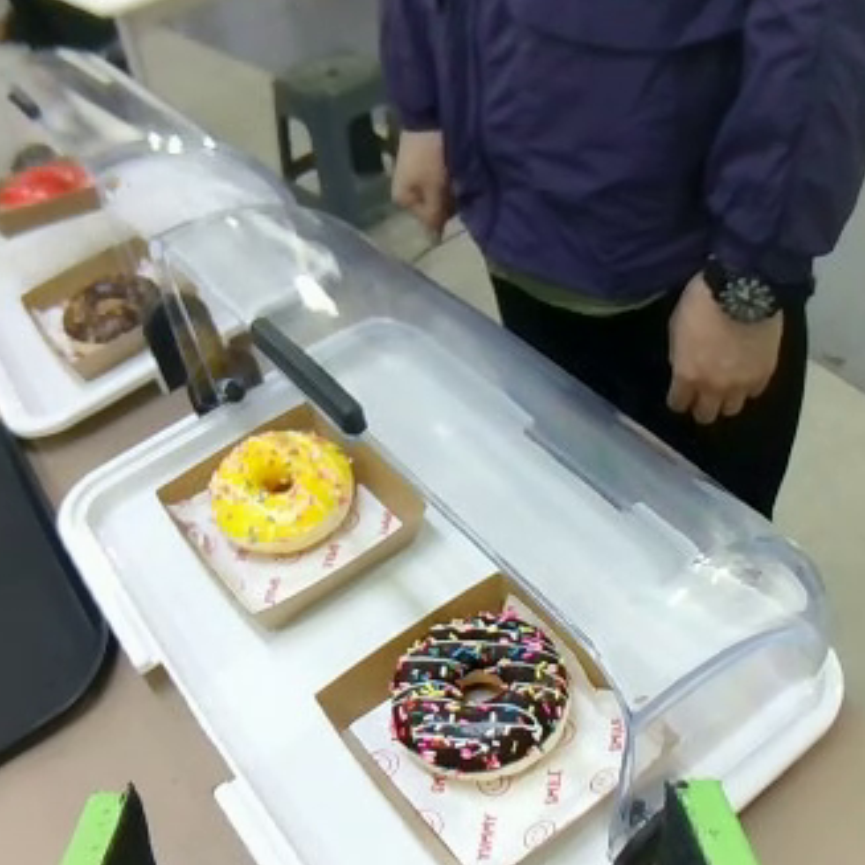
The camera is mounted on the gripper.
Which object has the greater depth, the yellow donut near [281, 490] or the sprinkled donut near [480, 694]?

the yellow donut

How much is the width of the sprinkled donut near [480, 694] (cm)?

9.0 cm

Give me the width of the yellow donut near [281, 490], please. I need it in cm.

9.4 cm

